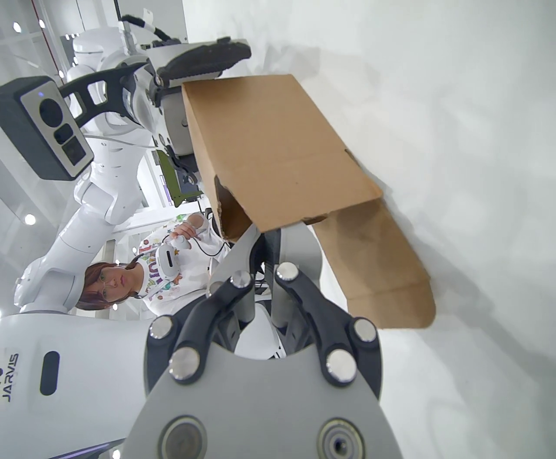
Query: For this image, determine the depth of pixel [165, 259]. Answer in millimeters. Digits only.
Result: 885
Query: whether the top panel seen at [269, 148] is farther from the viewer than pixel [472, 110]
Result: yes
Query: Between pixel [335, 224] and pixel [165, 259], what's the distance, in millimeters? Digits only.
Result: 903
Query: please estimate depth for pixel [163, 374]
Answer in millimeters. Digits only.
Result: 55
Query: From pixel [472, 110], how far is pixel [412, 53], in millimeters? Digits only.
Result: 34
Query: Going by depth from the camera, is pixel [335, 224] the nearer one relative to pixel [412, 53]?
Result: no
